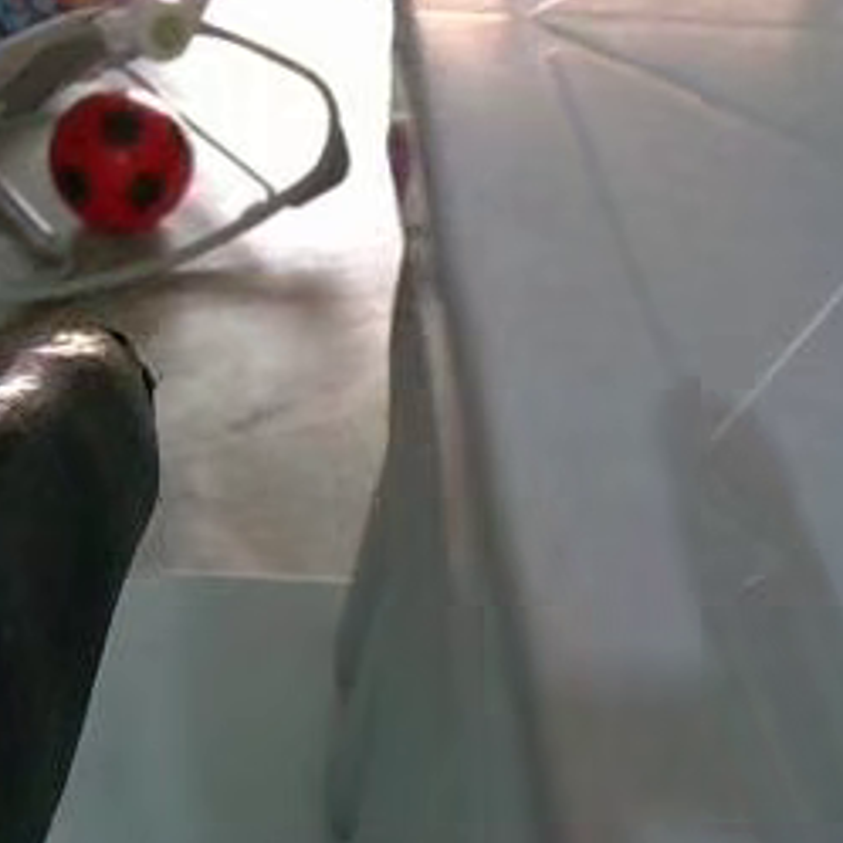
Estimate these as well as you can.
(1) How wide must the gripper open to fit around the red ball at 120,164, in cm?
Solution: Probably around 14 cm.
